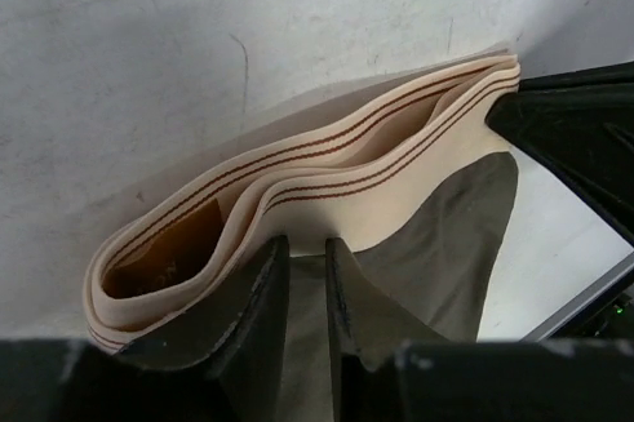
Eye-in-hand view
| left or right from the jaws to the beige waistband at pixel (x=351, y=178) | Right |
| tool tip to the beige waistband along axis | 1.0 cm |
